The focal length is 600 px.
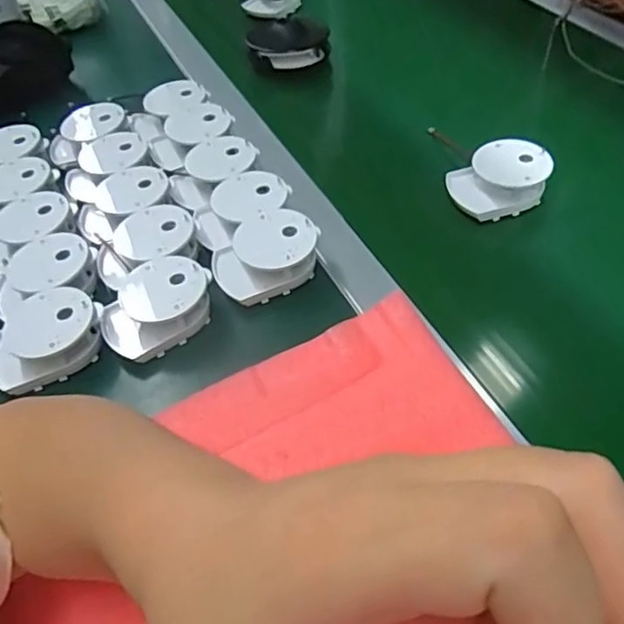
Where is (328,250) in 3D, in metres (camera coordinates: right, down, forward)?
(0.013, -0.049, 0.478)

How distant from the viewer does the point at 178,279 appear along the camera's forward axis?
0.440 meters

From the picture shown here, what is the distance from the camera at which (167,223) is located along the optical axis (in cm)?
48.2

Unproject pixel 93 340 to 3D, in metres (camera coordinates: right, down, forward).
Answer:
(-0.160, 0.021, 0.441)

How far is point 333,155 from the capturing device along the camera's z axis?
110.6 cm

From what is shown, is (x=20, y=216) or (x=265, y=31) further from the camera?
(x=265, y=31)

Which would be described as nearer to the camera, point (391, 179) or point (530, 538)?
point (530, 538)

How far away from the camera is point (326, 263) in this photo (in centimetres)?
47.9

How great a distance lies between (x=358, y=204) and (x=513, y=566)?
1.057 meters

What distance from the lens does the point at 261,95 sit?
73.3cm

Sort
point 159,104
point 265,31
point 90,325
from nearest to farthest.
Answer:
point 90,325 → point 159,104 → point 265,31

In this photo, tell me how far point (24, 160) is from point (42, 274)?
15.2cm

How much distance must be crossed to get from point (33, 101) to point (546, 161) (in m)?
0.571

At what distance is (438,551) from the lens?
0.317ft

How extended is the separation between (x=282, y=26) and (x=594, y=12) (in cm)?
37.9

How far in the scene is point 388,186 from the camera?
3.553ft

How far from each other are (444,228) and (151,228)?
0.695 m

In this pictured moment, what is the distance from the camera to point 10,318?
45.2 centimetres

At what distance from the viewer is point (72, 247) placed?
477mm

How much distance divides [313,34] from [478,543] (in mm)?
681

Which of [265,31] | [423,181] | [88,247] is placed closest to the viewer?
[88,247]

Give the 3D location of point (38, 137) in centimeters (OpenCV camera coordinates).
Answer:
(-26.7, -17.1, 59.1)
